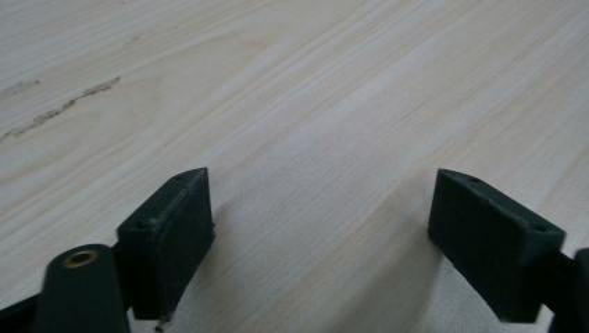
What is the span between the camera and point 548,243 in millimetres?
61

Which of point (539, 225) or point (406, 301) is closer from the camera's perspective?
point (539, 225)

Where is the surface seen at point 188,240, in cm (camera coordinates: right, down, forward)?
(-2.7, 1.9, 7.6)

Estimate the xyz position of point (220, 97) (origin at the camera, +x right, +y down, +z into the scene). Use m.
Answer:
(-0.034, -0.031, 0.136)

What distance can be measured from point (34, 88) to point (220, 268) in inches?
4.91

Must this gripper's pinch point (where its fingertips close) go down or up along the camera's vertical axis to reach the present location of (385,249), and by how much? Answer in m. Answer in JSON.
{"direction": "down", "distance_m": 0.021}

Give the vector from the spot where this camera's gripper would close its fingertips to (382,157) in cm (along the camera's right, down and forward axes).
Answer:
(2.6, -1.1, 0.8)

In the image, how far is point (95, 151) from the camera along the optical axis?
4.84 inches

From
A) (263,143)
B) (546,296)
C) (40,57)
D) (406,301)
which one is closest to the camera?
(546,296)

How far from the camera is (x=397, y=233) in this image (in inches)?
4.22

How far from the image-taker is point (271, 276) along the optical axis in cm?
10.1

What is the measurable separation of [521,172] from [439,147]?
0.032m

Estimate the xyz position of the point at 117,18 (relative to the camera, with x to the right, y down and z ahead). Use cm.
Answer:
(-9.6, -8.0, 16.2)

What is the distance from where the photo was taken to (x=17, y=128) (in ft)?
0.420

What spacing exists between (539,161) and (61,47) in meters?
0.226

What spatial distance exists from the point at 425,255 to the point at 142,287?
87 mm

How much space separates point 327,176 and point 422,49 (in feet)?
0.290

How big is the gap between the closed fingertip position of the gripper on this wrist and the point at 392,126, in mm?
43

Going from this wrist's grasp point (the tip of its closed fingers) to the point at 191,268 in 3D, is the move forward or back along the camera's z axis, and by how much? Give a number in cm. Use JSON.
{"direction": "back", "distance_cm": 3.7}

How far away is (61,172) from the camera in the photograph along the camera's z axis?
11.8 cm

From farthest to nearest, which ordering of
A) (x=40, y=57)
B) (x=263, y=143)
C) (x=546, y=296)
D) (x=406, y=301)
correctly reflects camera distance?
1. (x=40, y=57)
2. (x=263, y=143)
3. (x=406, y=301)
4. (x=546, y=296)

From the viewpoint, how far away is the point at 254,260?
10.3cm

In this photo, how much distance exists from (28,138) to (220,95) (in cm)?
8.2

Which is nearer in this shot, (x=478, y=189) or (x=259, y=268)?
(x=478, y=189)

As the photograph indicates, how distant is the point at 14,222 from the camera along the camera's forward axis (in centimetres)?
10.9

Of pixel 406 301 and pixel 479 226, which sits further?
pixel 406 301

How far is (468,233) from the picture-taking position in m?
0.077
